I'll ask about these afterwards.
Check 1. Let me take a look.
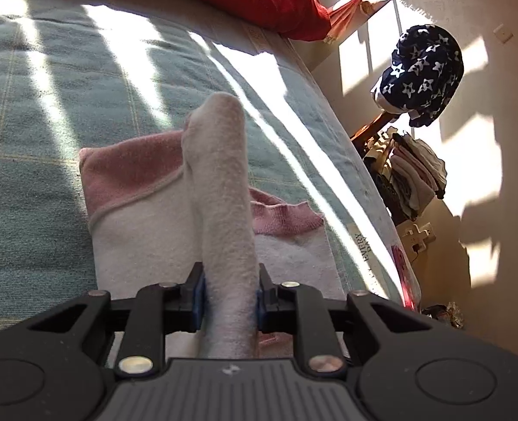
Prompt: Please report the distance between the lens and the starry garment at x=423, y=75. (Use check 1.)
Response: 97.1 cm

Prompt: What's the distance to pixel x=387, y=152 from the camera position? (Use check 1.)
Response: 124.3 cm

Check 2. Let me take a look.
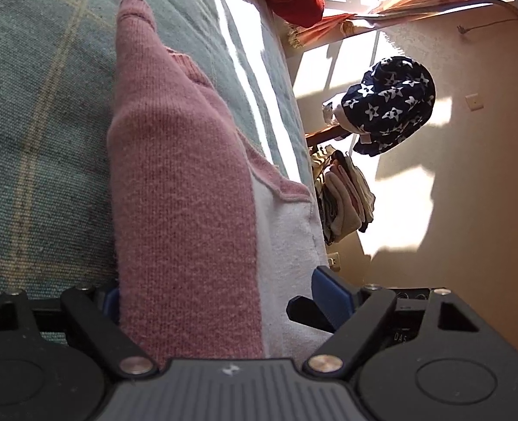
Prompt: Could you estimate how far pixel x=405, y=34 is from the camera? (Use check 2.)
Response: 158.7 cm

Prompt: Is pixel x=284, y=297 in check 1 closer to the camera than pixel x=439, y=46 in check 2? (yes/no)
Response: yes

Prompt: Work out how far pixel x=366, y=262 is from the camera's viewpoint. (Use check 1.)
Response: 56.6 cm

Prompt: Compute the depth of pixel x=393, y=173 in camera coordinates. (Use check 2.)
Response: 155.2 cm

